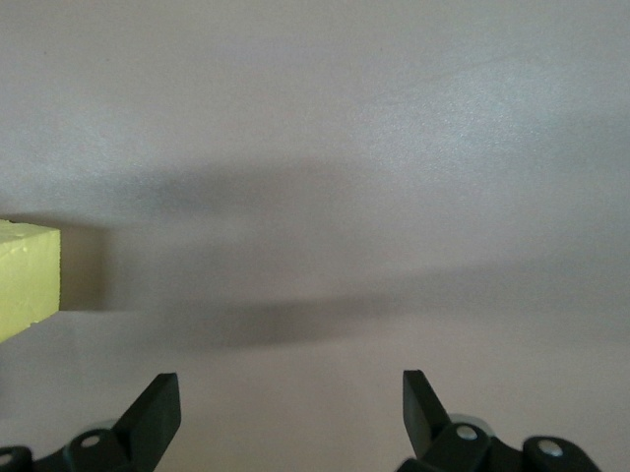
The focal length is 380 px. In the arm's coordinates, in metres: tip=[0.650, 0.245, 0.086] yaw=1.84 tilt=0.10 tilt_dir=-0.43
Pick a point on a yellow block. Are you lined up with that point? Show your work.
Yellow block: at (30, 246)
Where the gripper would land: (307, 302)
Gap right in the picture ≈ -0.164 m
Gap up in the picture ≈ 0.045 m
Picture right, in the arm's axes = (cos(yaw), sin(yaw)) = (cos(1.84), sin(1.84)) = (-0.266, 0.964)
Picture up, in the arm's axes = (-sin(yaw), cos(yaw)) = (-0.964, -0.266)
Move = gap right × picture right + gap up × picture up = -0.164 × (-0.266, 0.964) + 0.045 × (-0.964, -0.266) = (0.000, -0.170) m
Goal = tip + move = (0.650, 0.245) + (0.000, -0.170) = (0.650, 0.075) m
Length of the move = √(0.000² + (-0.170)²) = 0.170 m
Lined up (within 0.02 m)? 0.170 ≥ 0.02, so no
